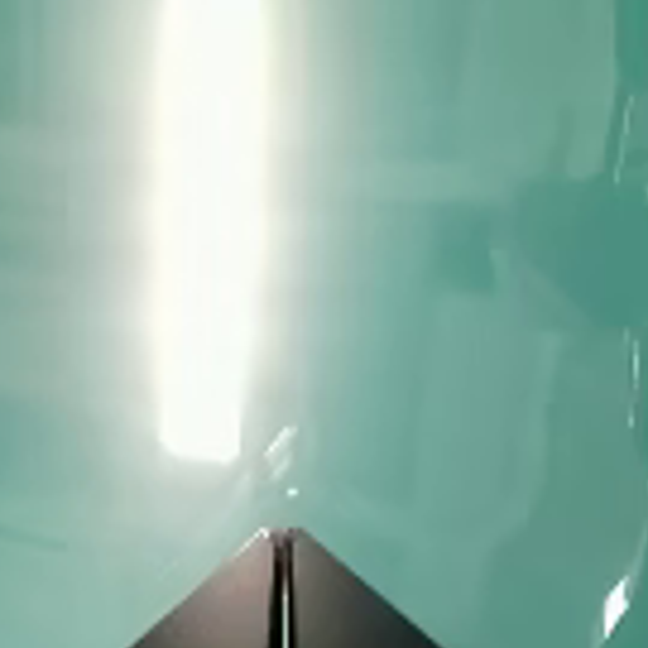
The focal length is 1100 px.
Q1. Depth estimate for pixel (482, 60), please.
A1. Approx. 26.6 centimeters

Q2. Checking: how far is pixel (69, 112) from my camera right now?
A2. Approx. 28.9 centimeters

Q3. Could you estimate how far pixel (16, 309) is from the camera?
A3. Approx. 30.5 centimeters

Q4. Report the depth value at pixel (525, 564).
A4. Approx. 28.4 centimeters

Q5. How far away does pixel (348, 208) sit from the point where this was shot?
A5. Approx. 28.1 centimeters

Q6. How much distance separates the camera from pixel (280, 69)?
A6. Approx. 27.6 centimeters

